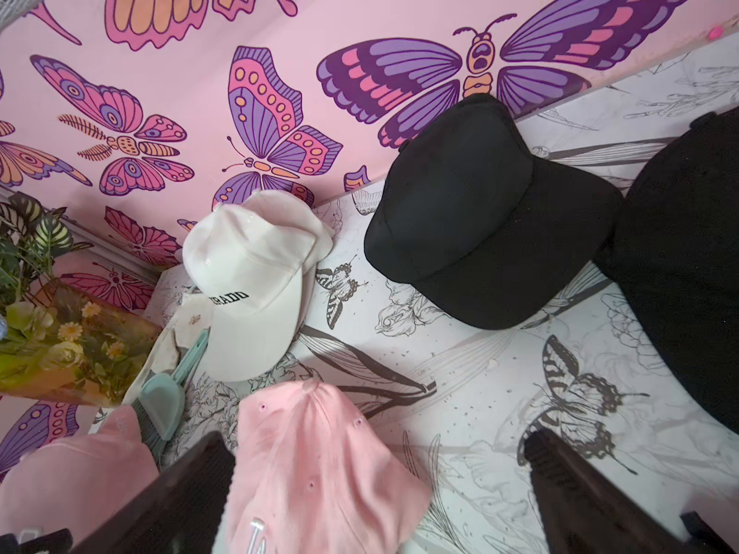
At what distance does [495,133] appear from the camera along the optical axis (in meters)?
0.279

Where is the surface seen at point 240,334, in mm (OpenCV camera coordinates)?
(-169, 70, 415)

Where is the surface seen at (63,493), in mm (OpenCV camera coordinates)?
(-332, 220, 351)

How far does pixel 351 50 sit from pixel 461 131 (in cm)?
17.0

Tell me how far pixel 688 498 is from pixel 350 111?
0.445 meters

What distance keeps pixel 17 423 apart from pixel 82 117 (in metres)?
0.507

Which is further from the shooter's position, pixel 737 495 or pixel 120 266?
pixel 120 266

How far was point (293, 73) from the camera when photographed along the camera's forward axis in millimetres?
377

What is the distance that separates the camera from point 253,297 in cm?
38.7

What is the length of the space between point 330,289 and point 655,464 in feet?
1.068

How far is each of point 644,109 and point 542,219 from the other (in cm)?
15.6

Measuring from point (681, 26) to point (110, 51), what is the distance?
0.628 meters

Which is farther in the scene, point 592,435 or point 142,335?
point 142,335

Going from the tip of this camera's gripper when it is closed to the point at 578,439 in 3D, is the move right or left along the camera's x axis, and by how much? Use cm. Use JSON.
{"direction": "right", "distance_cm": 13.9}

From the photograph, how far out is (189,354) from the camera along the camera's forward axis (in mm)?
488

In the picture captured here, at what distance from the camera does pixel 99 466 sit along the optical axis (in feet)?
1.229

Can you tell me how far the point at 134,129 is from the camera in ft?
1.522

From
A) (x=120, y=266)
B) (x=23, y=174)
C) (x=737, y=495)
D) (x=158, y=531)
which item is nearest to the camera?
(x=158, y=531)

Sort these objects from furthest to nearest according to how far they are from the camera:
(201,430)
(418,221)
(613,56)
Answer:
(201,430)
(613,56)
(418,221)

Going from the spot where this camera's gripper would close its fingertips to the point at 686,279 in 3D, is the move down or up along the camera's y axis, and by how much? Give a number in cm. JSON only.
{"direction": "up", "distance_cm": 4.8}

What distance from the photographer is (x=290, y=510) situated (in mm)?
221

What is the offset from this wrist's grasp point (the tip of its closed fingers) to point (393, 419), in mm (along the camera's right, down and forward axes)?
(19, 71, 188)

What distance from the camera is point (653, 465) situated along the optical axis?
0.185 metres

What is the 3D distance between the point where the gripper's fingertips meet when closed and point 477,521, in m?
0.181

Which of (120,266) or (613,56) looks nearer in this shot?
(613,56)

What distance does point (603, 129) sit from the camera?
0.985 feet

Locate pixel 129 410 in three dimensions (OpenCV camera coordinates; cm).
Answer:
(-32.5, 16.8, 43.3)
